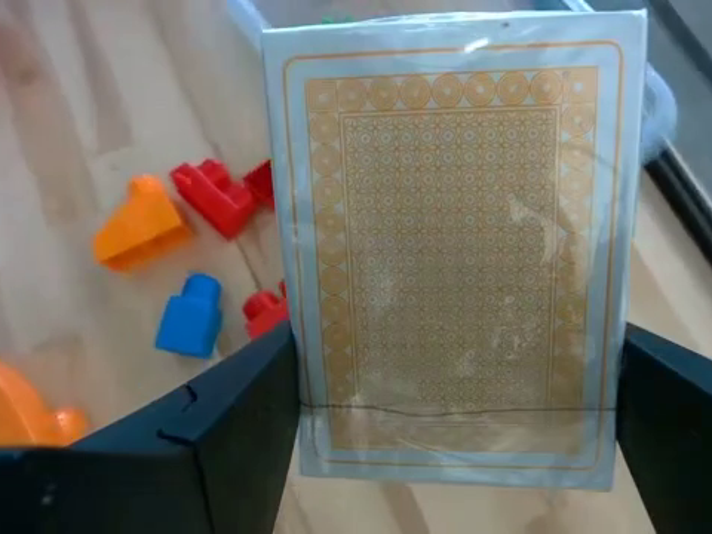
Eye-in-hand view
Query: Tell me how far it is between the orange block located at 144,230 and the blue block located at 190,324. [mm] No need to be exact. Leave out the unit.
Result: 82
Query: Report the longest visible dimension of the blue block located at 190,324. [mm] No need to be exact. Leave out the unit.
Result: 60
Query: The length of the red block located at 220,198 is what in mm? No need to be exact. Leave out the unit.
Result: 67
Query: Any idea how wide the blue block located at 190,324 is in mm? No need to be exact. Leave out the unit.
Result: 37
